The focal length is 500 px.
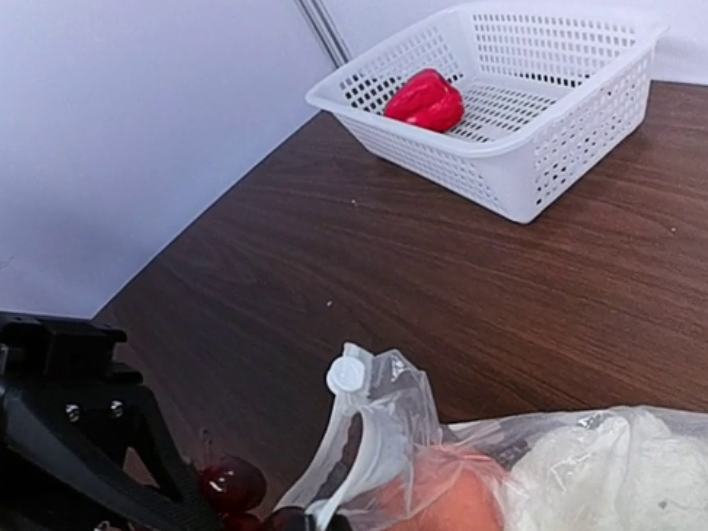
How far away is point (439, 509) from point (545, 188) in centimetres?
28.2

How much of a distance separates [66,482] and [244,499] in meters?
0.059

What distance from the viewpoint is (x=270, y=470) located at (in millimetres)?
334

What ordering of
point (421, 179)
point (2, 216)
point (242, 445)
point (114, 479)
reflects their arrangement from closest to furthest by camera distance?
point (114, 479)
point (242, 445)
point (421, 179)
point (2, 216)

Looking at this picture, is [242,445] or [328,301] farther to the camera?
[328,301]

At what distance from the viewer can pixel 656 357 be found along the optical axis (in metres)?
0.265

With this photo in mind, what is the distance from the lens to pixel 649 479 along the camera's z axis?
0.164 meters

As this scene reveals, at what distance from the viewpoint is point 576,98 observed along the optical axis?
1.017 ft

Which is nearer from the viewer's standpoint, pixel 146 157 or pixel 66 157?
pixel 66 157

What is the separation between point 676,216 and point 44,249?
0.770 m

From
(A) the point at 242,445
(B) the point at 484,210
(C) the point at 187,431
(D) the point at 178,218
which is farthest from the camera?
(D) the point at 178,218

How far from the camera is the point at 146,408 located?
0.560 feet

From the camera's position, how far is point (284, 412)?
37.0cm

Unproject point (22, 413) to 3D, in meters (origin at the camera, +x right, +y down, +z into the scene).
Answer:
(-0.103, 0.047, 0.125)

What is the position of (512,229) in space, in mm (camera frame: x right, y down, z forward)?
(134, -31, 405)

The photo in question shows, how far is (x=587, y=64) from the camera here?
0.456 meters

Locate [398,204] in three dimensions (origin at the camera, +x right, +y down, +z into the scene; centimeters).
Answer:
(4.6, -6.3, 50.6)

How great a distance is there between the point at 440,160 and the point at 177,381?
324 mm

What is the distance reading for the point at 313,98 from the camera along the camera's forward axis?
1.800ft

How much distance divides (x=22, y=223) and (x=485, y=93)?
2.177ft

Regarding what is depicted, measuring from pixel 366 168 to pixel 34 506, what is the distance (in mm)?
520

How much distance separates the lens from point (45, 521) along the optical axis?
12.8cm

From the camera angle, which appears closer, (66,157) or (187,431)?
(187,431)
